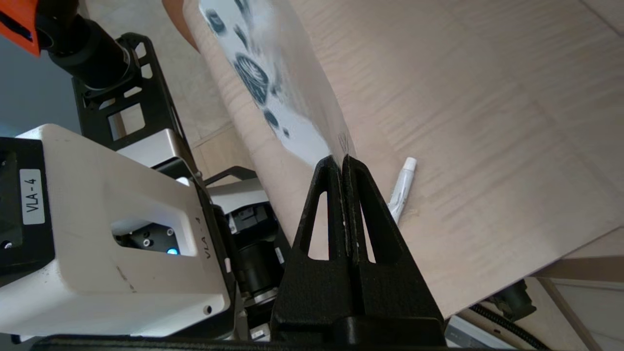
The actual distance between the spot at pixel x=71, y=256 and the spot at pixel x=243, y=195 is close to 683 millimetres.
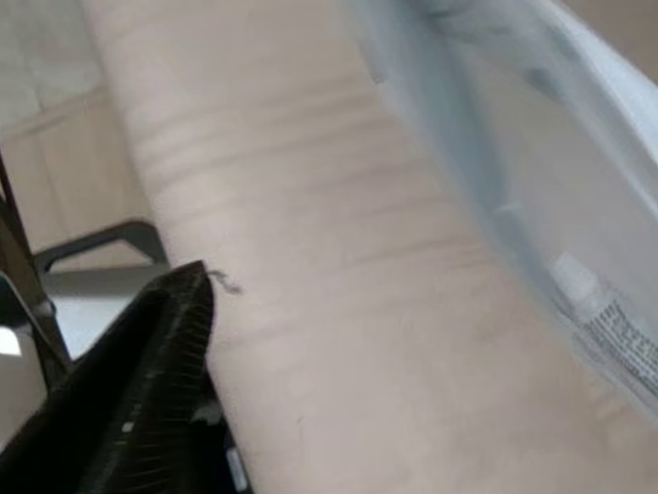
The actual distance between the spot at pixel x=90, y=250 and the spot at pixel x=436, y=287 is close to 710 millimetres.
